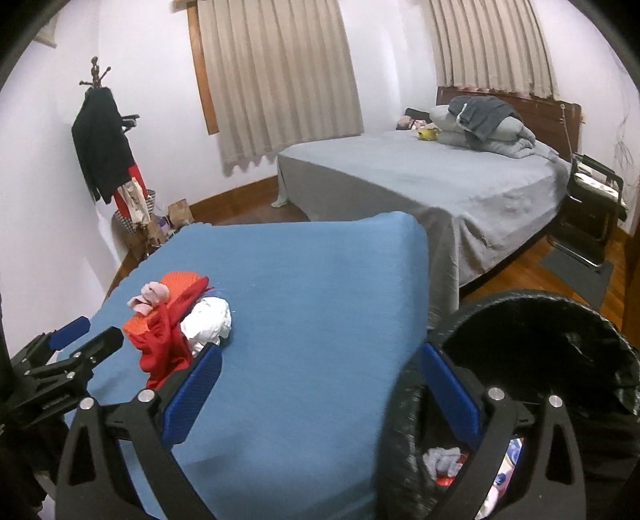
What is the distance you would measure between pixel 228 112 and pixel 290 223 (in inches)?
84.13

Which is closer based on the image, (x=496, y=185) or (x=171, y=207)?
(x=496, y=185)

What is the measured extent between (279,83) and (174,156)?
1262mm

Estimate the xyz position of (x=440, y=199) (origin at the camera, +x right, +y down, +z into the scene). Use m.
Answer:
(0.353, -0.214, 0.644)

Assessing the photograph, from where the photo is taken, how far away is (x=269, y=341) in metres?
0.26

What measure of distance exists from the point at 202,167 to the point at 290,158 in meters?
1.08

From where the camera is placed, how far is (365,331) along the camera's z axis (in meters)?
0.25

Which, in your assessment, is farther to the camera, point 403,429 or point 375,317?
point 375,317

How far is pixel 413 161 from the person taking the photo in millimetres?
1025

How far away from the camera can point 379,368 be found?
0.21m

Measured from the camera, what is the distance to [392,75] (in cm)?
231.9

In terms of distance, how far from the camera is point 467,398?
0.06m

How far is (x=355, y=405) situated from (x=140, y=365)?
0.22 m

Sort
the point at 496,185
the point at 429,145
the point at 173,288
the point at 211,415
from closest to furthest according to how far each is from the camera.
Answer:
1. the point at 211,415
2. the point at 173,288
3. the point at 496,185
4. the point at 429,145

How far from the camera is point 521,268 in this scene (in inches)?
38.06

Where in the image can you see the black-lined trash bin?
[540, 320]

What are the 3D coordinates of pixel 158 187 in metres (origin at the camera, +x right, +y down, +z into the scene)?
(-1.630, -0.857, 1.968)

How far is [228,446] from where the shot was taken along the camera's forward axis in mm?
165
